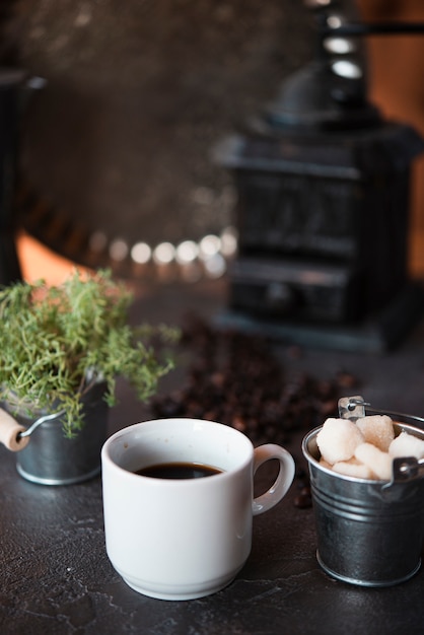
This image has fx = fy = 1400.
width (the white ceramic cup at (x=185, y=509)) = 0.09 m
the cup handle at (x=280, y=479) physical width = 0.02 m
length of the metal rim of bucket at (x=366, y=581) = 0.04 m
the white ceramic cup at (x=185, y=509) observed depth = 0.63 m
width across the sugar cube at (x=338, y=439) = 0.02 m
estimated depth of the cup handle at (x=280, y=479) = 0.68 m
